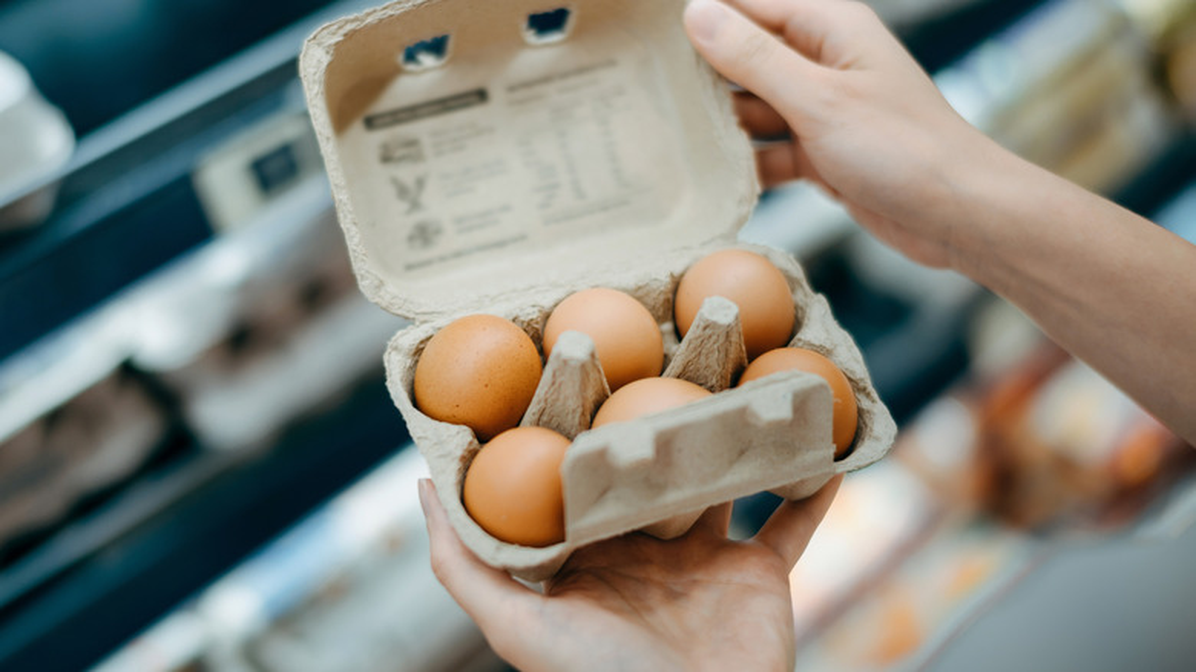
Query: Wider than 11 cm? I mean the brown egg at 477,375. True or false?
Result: false
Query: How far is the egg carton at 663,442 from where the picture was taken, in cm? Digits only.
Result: 28.6
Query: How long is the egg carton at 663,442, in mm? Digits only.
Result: 141
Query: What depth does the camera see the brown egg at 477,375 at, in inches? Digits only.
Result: 12.7
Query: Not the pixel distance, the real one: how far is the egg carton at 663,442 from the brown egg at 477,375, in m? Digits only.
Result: 0.074
